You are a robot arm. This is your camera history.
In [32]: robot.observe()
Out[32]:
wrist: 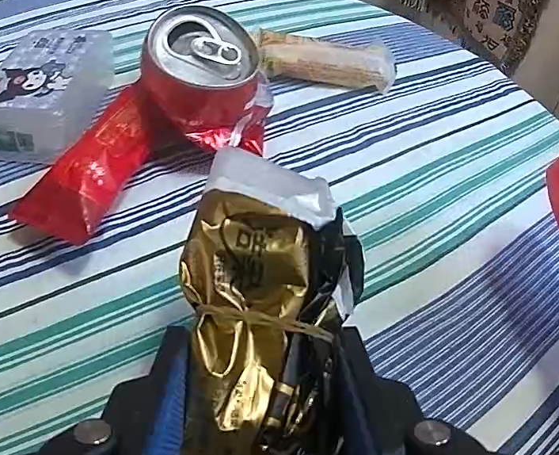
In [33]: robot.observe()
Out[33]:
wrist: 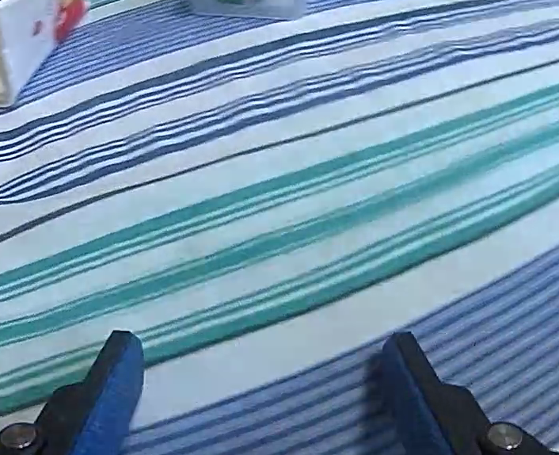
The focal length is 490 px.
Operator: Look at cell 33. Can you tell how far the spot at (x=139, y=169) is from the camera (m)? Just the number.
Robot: 0.156
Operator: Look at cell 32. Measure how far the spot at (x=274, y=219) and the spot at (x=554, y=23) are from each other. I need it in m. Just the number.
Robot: 0.856
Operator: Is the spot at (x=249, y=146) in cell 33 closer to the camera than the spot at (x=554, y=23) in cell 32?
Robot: yep
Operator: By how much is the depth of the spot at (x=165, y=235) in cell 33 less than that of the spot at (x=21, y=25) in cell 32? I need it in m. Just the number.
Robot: 0.172
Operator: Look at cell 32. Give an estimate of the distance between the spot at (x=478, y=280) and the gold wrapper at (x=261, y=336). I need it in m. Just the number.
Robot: 0.138
